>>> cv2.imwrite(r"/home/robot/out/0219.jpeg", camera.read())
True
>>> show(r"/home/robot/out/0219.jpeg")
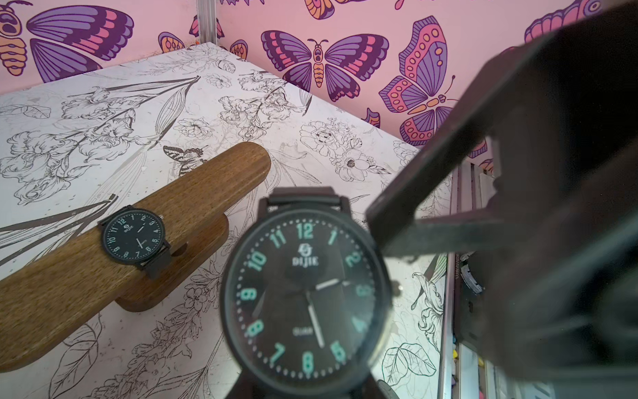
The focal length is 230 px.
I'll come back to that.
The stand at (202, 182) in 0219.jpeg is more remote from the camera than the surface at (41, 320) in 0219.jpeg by 90 millimetres.
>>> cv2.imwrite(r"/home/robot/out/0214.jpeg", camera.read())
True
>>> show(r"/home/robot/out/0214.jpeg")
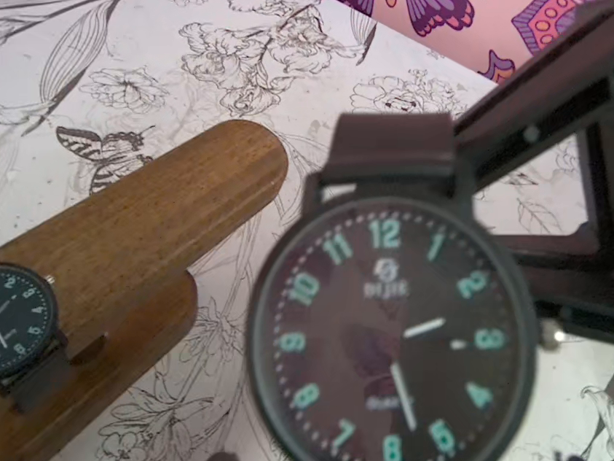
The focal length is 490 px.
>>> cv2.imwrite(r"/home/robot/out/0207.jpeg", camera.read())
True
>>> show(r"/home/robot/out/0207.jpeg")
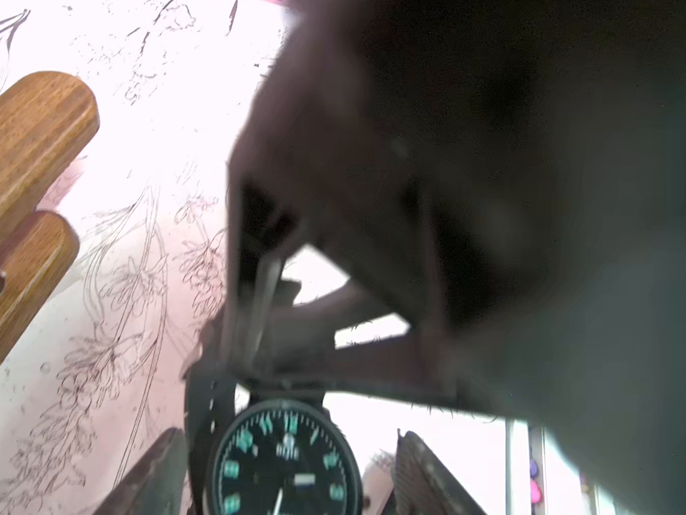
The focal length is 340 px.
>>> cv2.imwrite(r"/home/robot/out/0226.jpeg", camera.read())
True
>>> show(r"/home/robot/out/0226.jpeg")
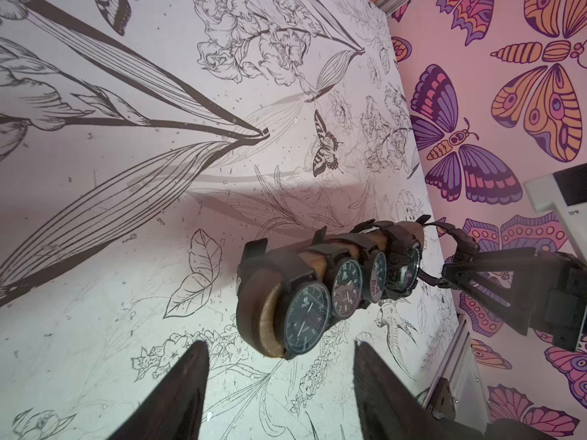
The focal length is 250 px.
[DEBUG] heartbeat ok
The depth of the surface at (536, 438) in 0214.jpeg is 288 millimetres.
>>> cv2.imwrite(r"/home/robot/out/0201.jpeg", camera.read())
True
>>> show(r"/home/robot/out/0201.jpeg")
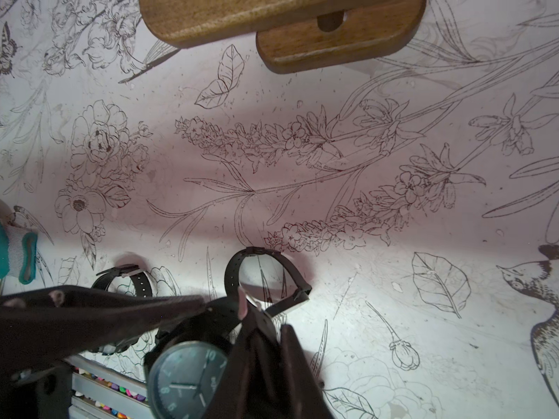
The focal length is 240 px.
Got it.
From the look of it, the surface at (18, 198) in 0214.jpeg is 358 millimetres from the camera.
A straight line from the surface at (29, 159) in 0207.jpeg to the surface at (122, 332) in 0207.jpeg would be 113 millimetres long.
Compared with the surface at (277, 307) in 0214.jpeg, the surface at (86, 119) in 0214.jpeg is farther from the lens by 343 millimetres.
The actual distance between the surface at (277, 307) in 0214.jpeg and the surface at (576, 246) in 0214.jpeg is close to 82 millimetres.
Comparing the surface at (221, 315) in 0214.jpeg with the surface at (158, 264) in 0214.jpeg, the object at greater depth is the surface at (221, 315) in 0214.jpeg.
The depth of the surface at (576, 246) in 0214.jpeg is 111 millimetres.
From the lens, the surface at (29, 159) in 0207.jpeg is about 175 millimetres away.
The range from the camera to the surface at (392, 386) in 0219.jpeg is 242 millimetres.
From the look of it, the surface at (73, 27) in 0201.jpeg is 298 millimetres from the camera.
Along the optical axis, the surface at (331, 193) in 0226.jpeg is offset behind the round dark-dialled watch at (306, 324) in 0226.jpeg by 187 millimetres.
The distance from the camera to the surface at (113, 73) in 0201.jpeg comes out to 277 millimetres.
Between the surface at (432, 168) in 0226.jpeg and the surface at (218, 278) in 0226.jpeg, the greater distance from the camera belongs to the surface at (432, 168) in 0226.jpeg.
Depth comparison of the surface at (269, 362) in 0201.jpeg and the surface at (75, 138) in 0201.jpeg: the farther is the surface at (75, 138) in 0201.jpeg.
